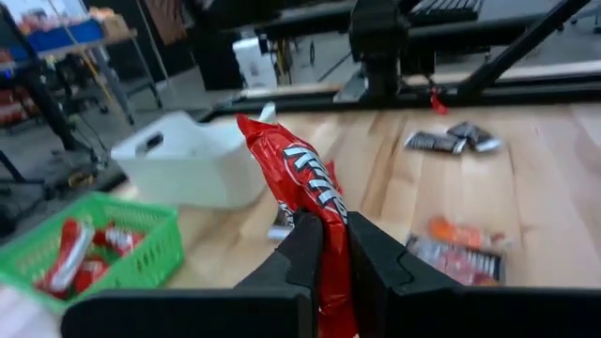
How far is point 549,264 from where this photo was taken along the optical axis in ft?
0.74

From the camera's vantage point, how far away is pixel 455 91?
0.48 m

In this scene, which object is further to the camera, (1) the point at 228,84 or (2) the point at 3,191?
(1) the point at 228,84

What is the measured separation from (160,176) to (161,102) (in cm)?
470.6

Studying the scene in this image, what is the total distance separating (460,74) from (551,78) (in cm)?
14.3

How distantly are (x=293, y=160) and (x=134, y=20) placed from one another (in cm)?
548.8

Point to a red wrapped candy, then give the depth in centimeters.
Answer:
[300,178], 10.7 centimeters

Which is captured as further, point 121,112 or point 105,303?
point 121,112

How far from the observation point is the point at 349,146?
445 millimetres

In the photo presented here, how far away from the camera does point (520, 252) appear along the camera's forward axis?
24.0 cm

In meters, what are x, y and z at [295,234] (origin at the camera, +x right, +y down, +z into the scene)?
(-0.002, 0.018, 0.085)

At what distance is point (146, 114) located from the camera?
4077 millimetres

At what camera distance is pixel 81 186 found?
2581 millimetres

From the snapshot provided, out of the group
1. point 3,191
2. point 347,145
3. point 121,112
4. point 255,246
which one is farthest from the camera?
point 121,112

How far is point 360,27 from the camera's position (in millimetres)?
463

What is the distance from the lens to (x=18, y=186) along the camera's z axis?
2.80 m

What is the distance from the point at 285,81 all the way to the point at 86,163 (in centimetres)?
230.7

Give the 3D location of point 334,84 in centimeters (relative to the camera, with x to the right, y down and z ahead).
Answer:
(7.0, -19.1, 67.2)
